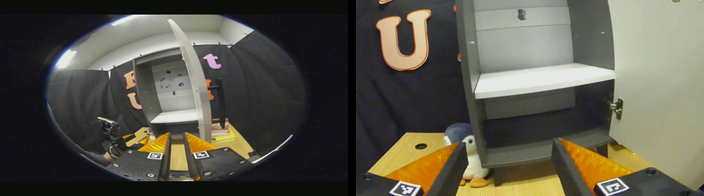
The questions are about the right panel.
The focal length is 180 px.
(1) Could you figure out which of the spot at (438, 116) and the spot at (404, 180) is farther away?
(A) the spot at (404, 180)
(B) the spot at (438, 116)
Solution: (B) the spot at (438, 116)
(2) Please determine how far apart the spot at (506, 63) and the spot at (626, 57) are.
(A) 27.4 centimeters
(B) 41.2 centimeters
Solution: (B) 41.2 centimeters
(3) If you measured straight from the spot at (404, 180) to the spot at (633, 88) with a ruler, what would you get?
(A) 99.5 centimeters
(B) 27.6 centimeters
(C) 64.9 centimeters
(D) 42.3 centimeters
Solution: (D) 42.3 centimeters
